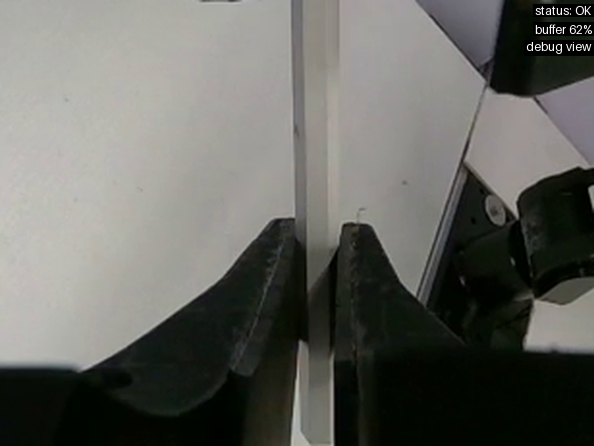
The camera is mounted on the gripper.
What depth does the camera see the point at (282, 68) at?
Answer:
0.586 m
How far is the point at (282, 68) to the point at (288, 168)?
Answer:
0.089 m
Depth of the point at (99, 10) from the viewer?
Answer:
0.487 m
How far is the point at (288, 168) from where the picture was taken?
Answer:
0.551 m
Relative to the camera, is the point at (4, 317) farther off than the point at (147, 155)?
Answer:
No
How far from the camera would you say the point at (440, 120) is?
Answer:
0.706 m
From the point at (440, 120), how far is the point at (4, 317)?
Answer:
0.448 m
